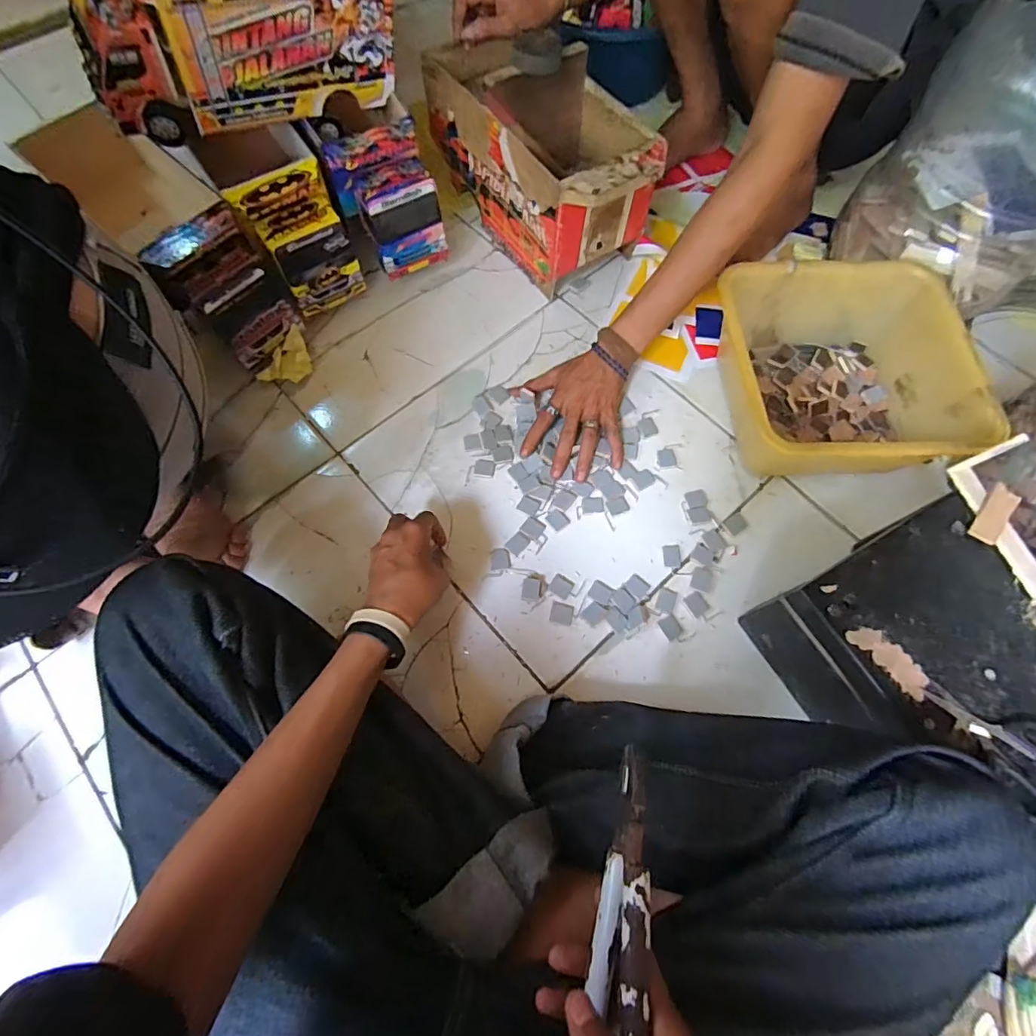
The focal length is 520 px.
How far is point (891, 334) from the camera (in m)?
0.572
